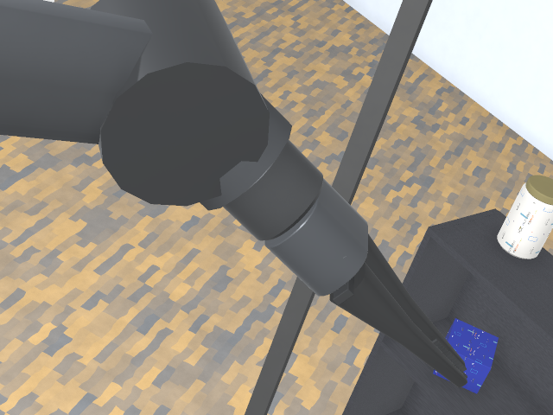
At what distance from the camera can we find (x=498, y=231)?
2004 millimetres

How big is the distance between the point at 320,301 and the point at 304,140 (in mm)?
797

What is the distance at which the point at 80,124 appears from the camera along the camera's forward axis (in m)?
0.561

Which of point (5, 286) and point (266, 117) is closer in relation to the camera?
point (266, 117)

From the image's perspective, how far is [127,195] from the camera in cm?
277.6

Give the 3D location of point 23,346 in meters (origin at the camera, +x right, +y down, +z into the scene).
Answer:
(-0.551, 0.302, 2.221)

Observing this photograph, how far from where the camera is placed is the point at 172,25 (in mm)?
587

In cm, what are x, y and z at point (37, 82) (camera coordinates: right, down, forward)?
(-12.4, -6.5, 53.0)

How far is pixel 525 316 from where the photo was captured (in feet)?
5.914

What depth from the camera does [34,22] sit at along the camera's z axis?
53.1 cm

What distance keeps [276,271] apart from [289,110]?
88.7 centimetres

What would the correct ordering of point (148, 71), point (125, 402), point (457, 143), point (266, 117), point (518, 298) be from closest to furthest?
point (148, 71) → point (266, 117) → point (518, 298) → point (125, 402) → point (457, 143)

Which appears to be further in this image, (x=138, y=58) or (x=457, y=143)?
(x=457, y=143)

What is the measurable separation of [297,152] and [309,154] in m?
2.593

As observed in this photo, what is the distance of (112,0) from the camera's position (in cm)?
62.7

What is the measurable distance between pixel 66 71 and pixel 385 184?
8.904 ft

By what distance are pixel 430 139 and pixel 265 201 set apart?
297.9 cm

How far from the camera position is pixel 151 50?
571mm

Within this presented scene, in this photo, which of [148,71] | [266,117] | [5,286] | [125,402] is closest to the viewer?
[148,71]

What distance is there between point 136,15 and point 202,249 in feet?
6.858

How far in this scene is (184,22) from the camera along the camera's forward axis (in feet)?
1.953

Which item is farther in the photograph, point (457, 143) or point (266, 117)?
point (457, 143)

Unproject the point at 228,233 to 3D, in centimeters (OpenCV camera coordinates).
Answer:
(-13.0, 7.2, 276.6)
